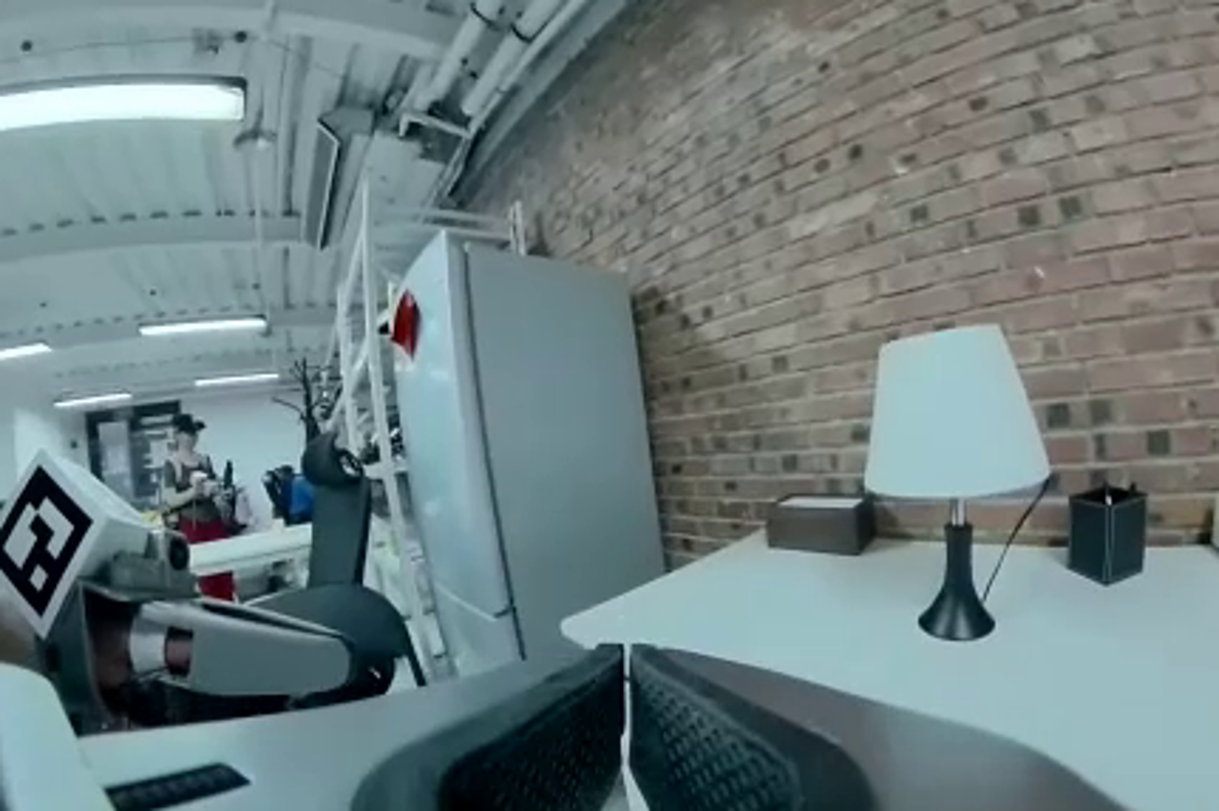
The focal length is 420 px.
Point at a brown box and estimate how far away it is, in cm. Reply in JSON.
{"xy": [817, 528], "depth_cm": 80.2}
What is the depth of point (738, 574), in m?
0.788
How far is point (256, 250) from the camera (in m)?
2.666
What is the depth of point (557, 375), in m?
1.023
